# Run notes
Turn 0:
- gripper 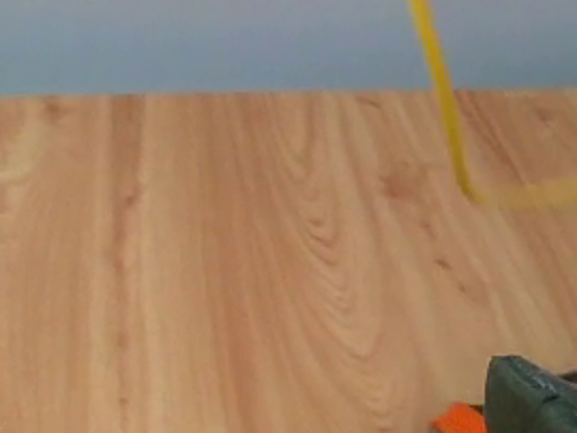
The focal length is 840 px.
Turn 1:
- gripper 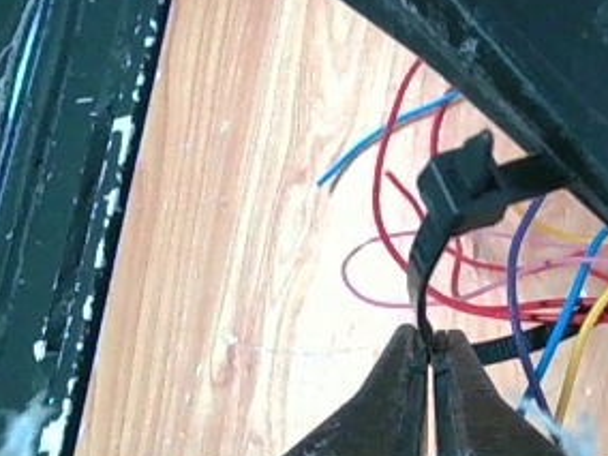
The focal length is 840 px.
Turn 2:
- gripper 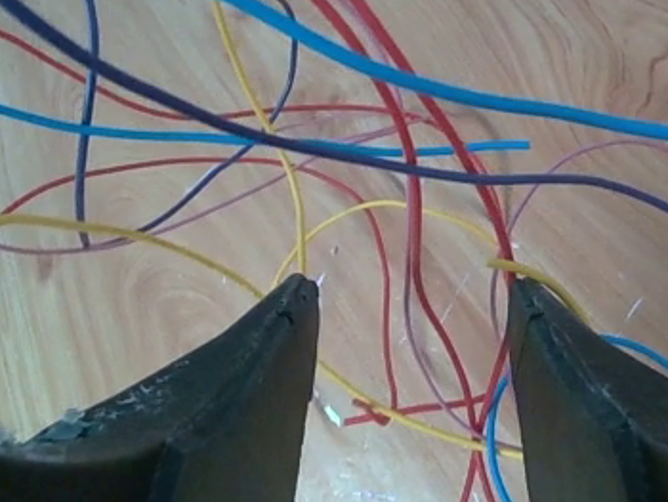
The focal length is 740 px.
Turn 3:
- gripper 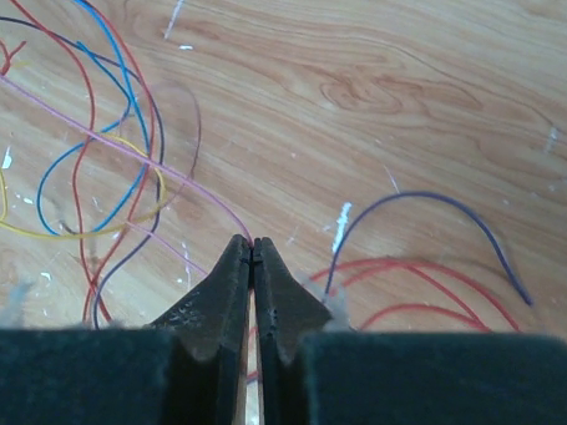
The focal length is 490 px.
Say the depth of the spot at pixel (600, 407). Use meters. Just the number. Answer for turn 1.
0.235
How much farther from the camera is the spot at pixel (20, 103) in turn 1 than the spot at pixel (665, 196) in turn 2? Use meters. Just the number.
0.177
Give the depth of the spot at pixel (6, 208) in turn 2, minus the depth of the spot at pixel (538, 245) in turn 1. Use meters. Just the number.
0.173
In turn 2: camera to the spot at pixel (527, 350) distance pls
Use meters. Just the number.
0.123
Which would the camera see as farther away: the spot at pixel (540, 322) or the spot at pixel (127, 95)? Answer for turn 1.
spot at pixel (127, 95)
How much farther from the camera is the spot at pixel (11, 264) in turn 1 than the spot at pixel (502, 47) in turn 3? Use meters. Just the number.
0.124
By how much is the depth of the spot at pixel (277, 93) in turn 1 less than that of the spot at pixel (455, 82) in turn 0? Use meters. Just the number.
0.361
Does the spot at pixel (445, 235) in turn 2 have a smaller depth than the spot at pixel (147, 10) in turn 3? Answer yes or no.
Yes.
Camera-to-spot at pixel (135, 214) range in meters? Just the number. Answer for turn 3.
0.294
